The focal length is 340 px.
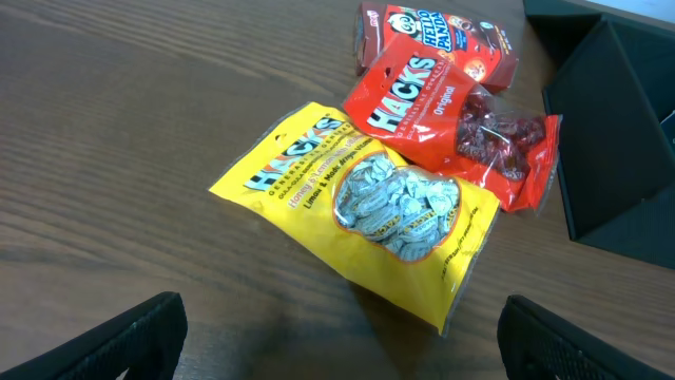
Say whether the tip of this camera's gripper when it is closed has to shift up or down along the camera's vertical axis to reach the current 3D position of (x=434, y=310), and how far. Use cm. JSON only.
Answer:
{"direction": "down", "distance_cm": 2.9}

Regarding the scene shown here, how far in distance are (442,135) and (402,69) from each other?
0.213 feet

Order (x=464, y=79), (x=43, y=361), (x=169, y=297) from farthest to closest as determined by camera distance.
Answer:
1. (x=464, y=79)
2. (x=169, y=297)
3. (x=43, y=361)

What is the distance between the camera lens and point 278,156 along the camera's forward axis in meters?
0.226

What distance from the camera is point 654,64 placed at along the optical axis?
0.310 m

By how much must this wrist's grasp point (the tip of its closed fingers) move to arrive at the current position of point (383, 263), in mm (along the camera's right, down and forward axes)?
(25, 6, 93)

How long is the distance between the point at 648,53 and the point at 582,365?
36.5 cm

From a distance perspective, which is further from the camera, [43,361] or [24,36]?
[24,36]

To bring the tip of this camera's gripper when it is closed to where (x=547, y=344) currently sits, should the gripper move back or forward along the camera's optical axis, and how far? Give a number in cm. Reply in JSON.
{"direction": "back", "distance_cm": 2.2}

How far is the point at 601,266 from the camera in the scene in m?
0.241

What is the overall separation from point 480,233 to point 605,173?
4.42 inches

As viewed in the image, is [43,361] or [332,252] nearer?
[43,361]

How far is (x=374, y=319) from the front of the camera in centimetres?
19.6

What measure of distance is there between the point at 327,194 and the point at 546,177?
0.159 metres

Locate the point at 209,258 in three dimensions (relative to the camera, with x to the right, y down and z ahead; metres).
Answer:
(-0.077, 0.039, 0.200)

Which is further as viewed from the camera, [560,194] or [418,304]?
[560,194]

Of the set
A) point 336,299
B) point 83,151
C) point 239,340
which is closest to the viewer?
point 239,340

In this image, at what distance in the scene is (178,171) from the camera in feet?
0.752

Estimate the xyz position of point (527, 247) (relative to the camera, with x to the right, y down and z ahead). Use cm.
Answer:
(13.2, 4.0, 24.0)

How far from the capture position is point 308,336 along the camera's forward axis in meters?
0.185

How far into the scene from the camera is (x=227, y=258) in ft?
0.662

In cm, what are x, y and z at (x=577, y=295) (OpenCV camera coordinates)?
(15.8, 6.9, 22.5)

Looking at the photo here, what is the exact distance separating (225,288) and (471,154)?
0.183m

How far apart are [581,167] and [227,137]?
270mm

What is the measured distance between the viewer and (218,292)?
0.190 meters

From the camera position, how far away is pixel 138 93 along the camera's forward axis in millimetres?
262

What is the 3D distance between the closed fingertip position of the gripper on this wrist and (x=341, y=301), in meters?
0.108
